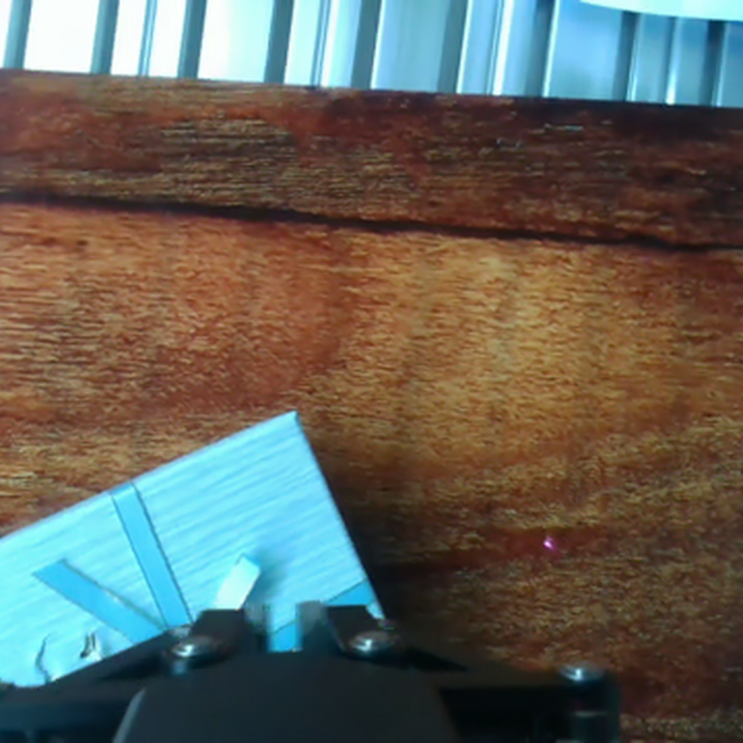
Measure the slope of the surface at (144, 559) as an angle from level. ~14°
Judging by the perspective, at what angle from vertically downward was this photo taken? ~5°
